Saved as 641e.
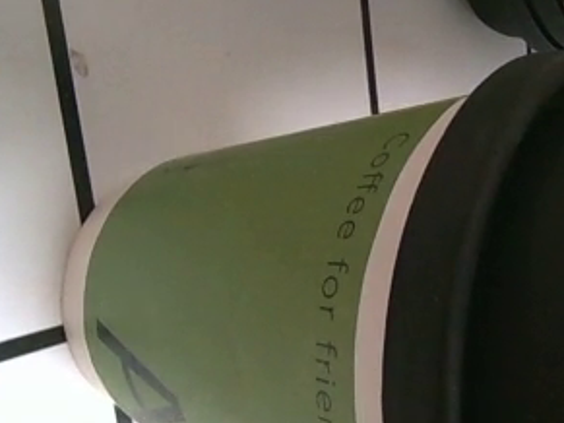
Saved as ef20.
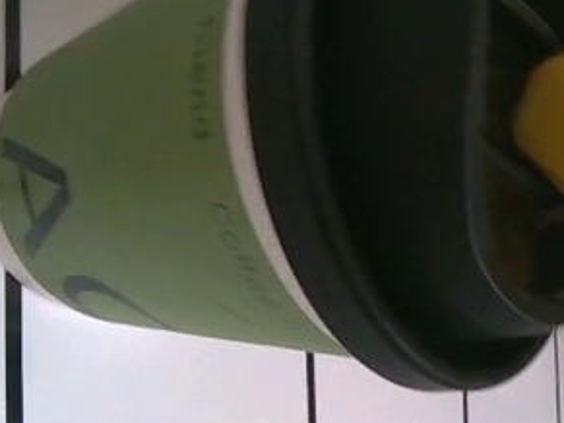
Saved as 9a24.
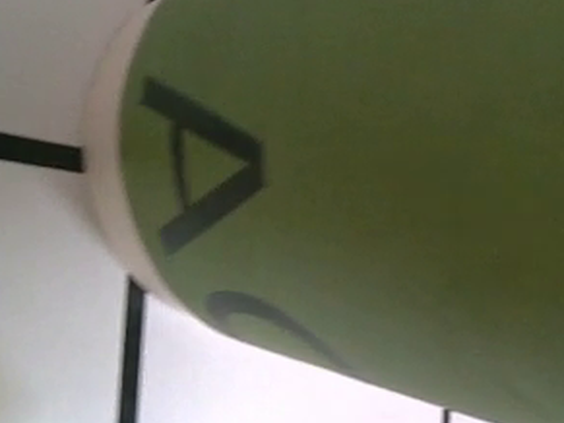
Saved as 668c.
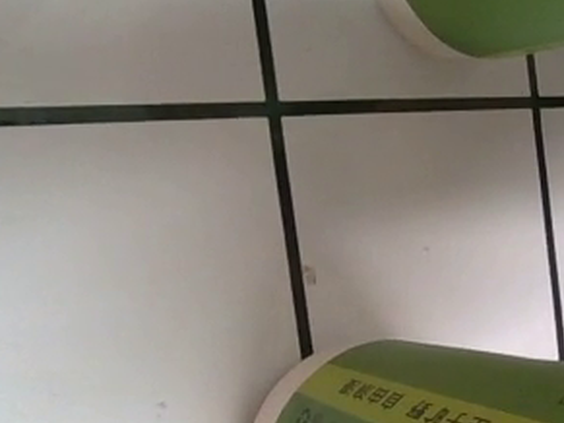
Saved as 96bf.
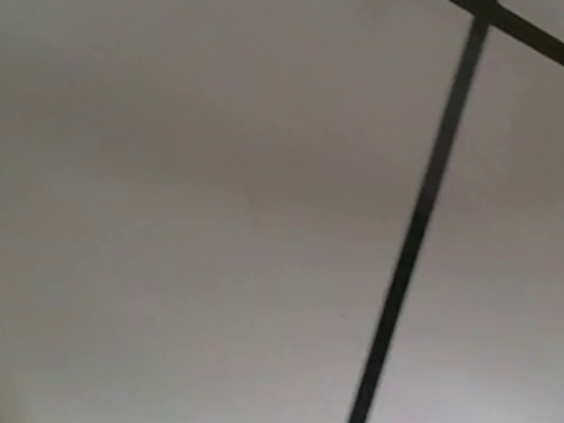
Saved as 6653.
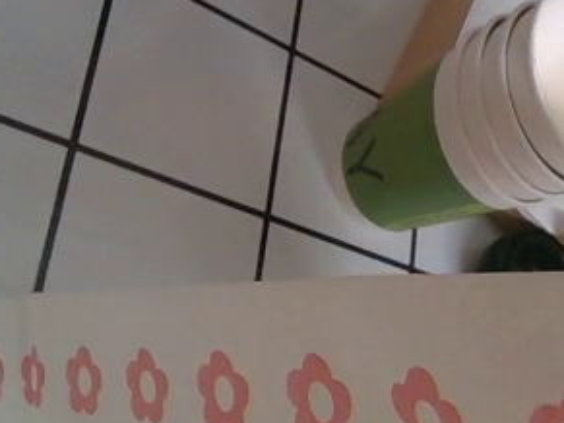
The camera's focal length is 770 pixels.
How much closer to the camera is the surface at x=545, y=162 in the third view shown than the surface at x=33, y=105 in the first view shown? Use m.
0.108m
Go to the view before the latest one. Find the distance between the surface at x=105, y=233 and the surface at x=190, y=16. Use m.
around 0.033m
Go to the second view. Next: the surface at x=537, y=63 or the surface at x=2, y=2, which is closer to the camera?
the surface at x=537, y=63
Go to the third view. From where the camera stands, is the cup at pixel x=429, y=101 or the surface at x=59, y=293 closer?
the cup at pixel x=429, y=101
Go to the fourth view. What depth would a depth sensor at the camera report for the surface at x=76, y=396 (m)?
around 0.175m
